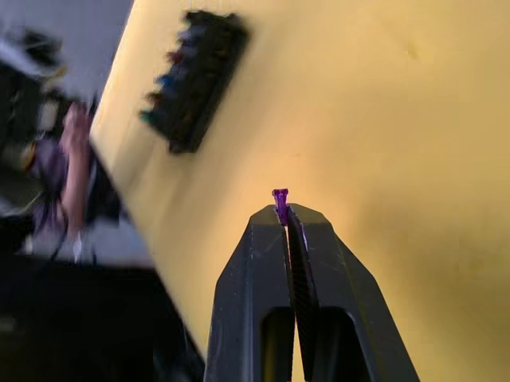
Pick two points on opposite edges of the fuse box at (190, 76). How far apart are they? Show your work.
True size ~ 4.1 cm
Opposite edges: (169, 67), (224, 92)
Size in pixels = sqrt((224 - 169)**2 + (92 - 67)**2) = 60 px
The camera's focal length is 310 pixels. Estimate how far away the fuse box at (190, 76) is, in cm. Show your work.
Depth = focal length * true size / size in pixels = 310 * 4.1 / 60 = 21.2 cm
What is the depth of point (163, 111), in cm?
21.3
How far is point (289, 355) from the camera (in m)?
0.061
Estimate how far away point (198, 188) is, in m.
0.225
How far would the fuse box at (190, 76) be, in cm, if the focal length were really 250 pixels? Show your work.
Depth = focal length * true size / size in pixels = 250 * 4.1 / 60 = 17.1 cm
